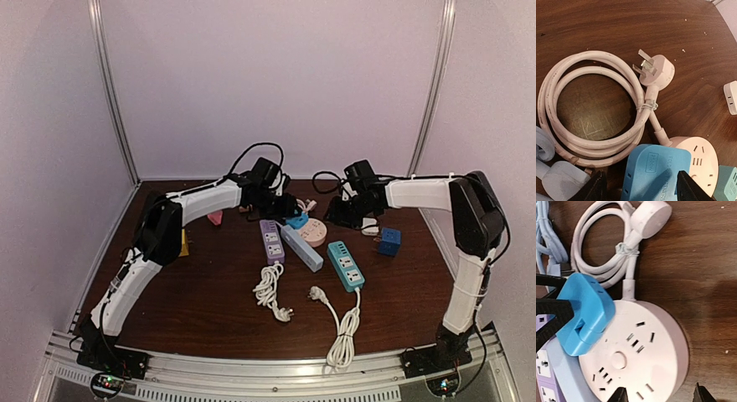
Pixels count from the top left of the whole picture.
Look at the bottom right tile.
For the jaws to point directly at the blue plug at column 584, row 311, the camera frame direction is up.
Relative to the gripper, the blue plug at column 584, row 311 is on the left.
The straight-line distance between the gripper tips and the round pink socket at column 638, row 358 is 5 centimetres.
The along-axis distance from the fingertips to the blue plug at column 584, row 311 works out to 7 centimetres.
